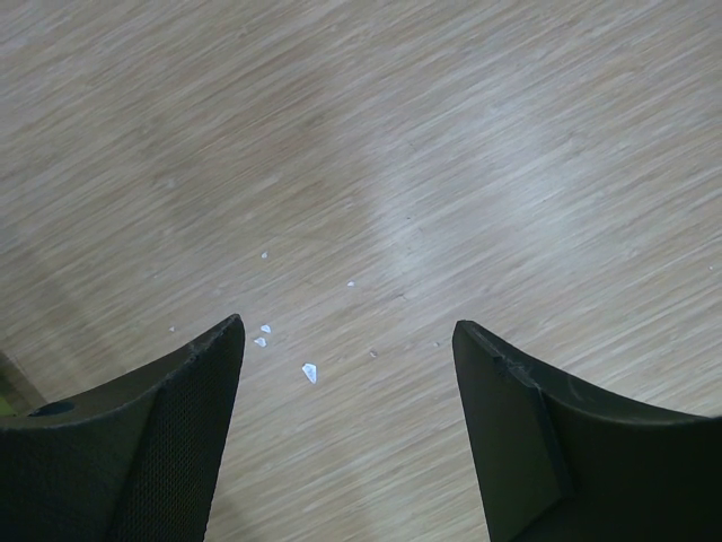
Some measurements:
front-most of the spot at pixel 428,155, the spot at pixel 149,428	The spot at pixel 149,428
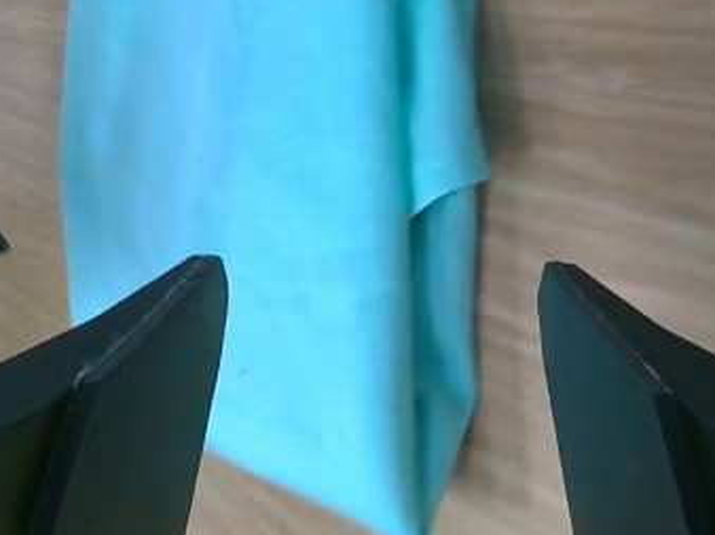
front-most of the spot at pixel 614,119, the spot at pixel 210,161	The spot at pixel 614,119
